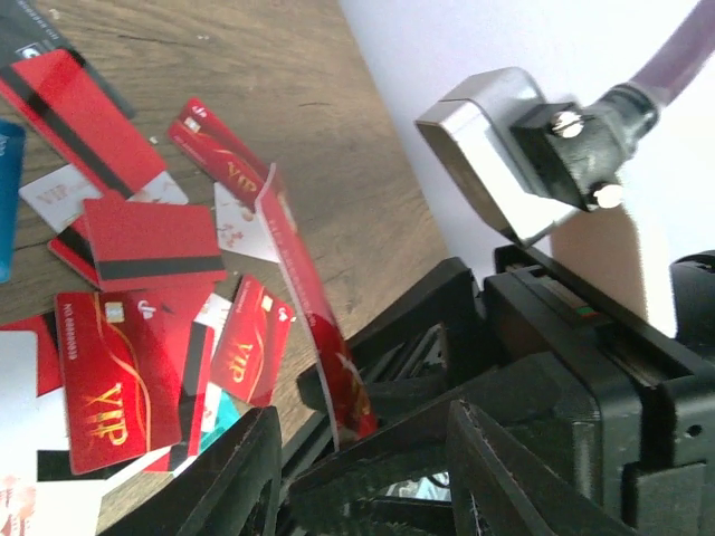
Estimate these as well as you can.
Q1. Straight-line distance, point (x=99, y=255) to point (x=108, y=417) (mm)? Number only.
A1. 85

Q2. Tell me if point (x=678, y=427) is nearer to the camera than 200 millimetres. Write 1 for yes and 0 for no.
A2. 1

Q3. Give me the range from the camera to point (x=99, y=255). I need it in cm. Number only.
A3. 23.5

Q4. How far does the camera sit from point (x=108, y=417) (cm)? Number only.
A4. 21.3

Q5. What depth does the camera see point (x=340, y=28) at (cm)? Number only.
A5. 60.8

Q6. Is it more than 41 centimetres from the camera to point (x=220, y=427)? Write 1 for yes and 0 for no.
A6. 0

